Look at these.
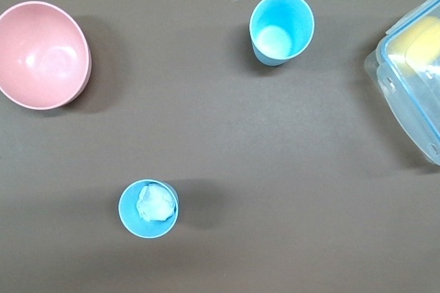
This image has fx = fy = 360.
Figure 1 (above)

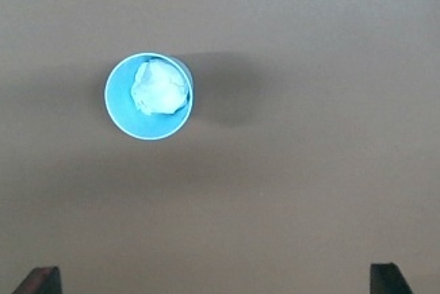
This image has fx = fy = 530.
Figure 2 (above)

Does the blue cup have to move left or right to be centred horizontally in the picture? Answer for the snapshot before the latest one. Right
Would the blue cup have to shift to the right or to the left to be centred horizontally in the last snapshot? Right
